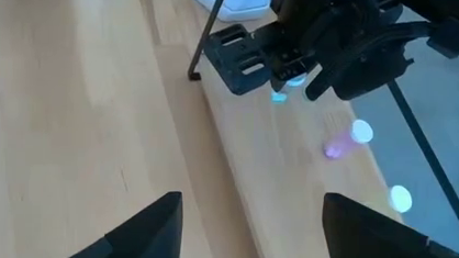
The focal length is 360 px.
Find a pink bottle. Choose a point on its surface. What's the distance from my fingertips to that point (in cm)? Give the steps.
Where the fingertips would meet: at (251, 208), depth ≈ 10.9 cm
Pink bottle: at (356, 137), depth ≈ 38.7 cm
Forward = object depth - fingertip depth = 38.7 - 10.9 = 27.8 cm
Right of the fingertips ≈ 14.1 cm
Down from the fingertips ≈ -3.0 cm
Total distance = √(forward² + right² + down²) = √(27.8² + 14.1² + (-3.0)²) = 31.3 cm
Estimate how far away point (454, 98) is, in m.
2.026
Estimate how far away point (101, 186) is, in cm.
38.5
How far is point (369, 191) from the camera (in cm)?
43.4
